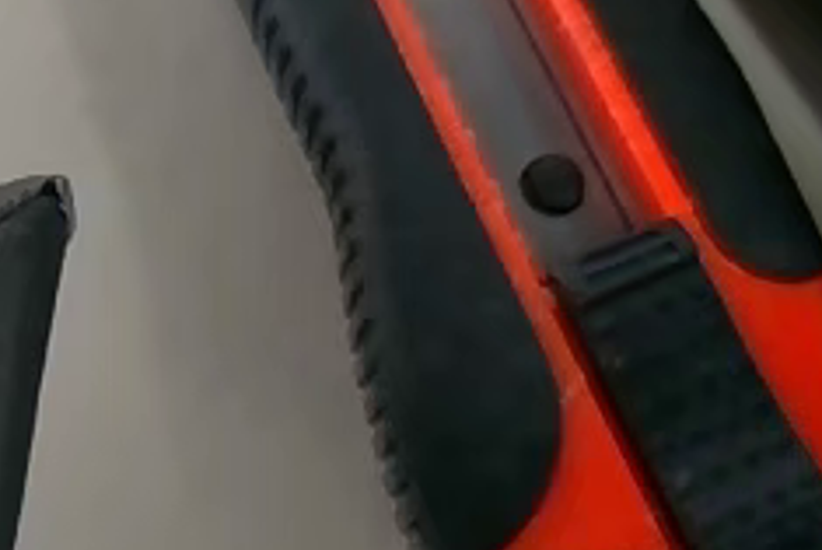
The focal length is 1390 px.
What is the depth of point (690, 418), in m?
0.10
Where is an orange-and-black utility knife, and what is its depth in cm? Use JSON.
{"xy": [655, 481], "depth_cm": 10.2}
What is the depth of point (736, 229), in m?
0.11
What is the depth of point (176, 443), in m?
0.11
